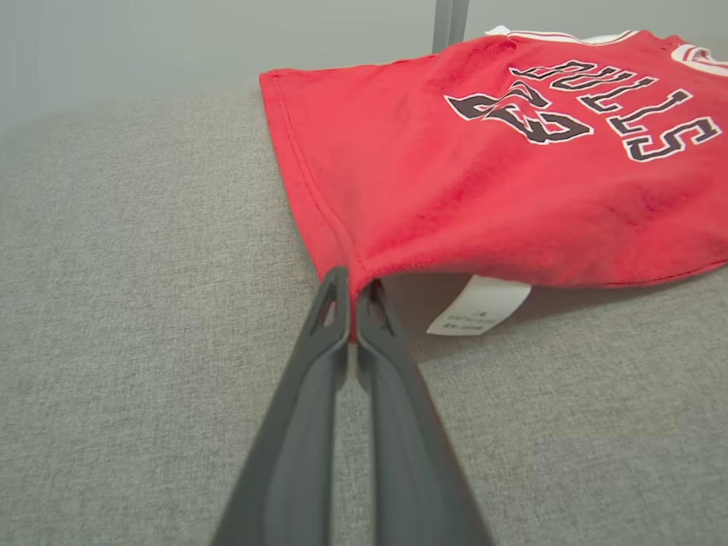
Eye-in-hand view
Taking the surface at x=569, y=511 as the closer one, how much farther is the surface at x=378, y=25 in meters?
About 0.469 meters.
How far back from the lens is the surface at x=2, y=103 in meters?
About 0.545 meters.
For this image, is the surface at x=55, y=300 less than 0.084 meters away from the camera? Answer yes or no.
No.
